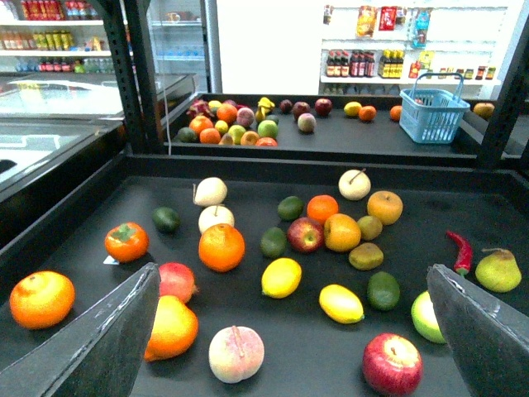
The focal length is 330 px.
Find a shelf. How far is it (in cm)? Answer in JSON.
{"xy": [496, 207], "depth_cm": 89.9}
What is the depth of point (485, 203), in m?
0.915
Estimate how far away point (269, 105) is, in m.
1.657
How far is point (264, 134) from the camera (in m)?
1.326
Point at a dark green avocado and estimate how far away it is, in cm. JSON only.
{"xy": [383, 290], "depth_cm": 59.6}
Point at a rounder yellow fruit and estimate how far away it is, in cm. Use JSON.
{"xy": [282, 278], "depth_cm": 61.4}
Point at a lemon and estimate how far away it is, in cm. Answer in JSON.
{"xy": [340, 303], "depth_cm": 58.0}
